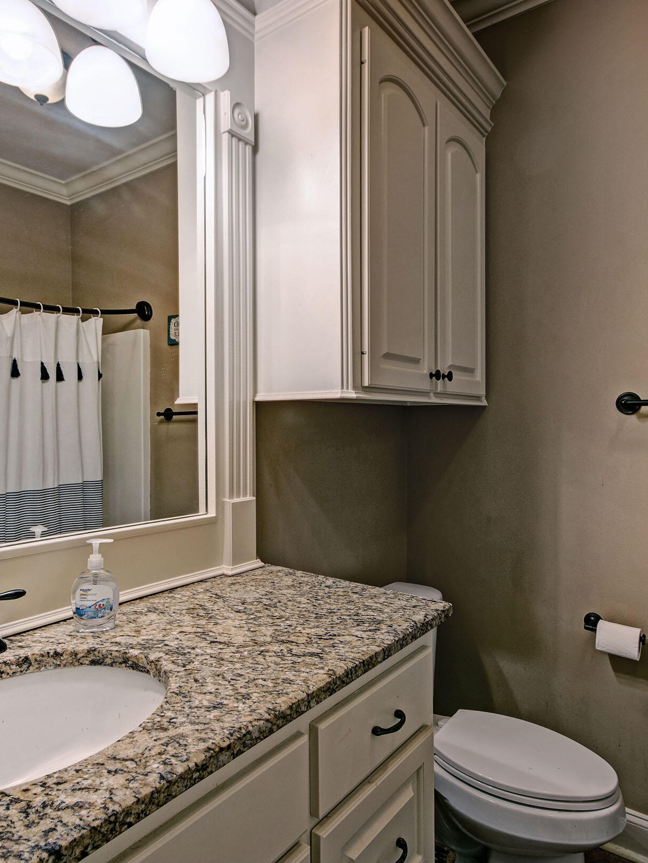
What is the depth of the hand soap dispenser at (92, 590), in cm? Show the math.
Endpoints: (94, 538), (93, 632)
True span ~ 16.7 cm
Span in pixels = sqrt((94 - 93)**2 + (632 - 538)**2) = 94 px
Focal length ~ 540 px
Distance = focal length * true span / span in pixels = 540 * 16.7 / 94 = 95.9 cm
